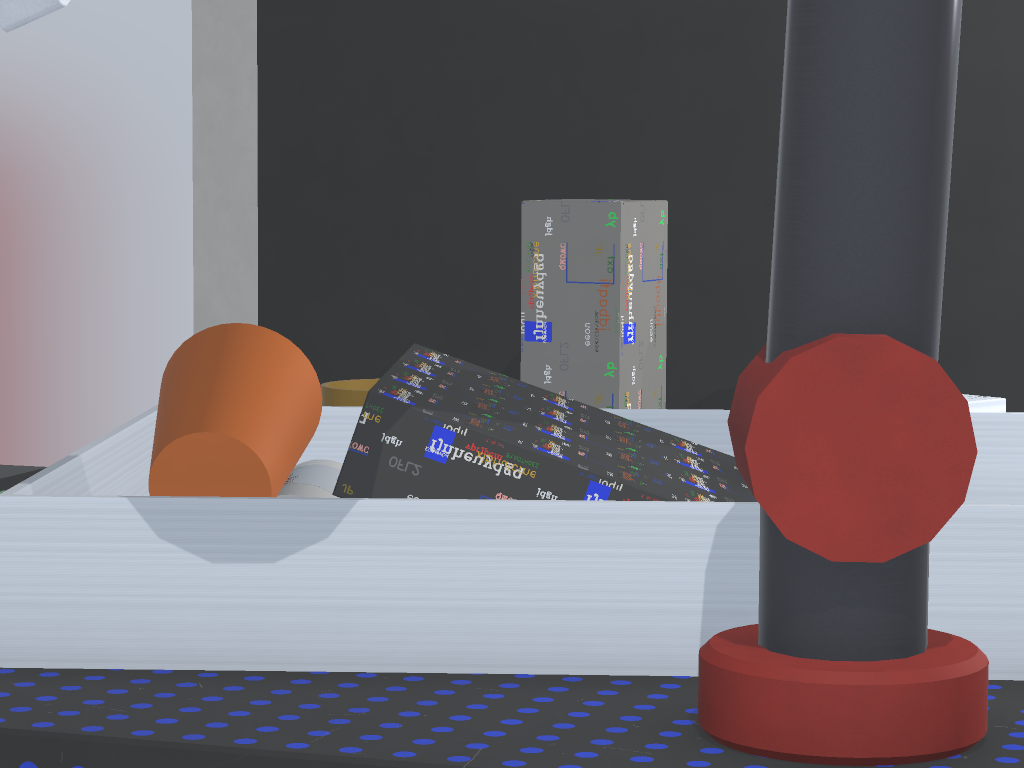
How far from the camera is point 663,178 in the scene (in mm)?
1780

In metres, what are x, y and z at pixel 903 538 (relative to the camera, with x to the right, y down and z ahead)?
(0.143, 0.057, 0.919)

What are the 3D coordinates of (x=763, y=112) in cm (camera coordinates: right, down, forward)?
(17.6, -19.0, 175.4)

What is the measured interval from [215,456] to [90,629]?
0.095 m

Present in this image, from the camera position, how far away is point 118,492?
1.332 m

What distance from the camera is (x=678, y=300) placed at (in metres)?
1.784

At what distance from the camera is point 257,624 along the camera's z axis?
1.083 m

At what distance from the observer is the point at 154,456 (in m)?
1.125

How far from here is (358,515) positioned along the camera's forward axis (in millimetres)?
1077

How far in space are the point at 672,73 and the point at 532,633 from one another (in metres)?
0.772

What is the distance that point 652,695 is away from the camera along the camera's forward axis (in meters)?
1.040

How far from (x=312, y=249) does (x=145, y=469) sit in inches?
18.92

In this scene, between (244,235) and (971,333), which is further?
(244,235)

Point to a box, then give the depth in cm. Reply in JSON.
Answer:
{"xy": [595, 300], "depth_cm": 158.1}

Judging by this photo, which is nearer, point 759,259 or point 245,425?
point 245,425

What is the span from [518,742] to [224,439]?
0.234 metres

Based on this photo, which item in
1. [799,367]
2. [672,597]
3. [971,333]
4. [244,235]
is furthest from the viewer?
[244,235]

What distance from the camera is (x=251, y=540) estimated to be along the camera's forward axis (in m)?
1.080
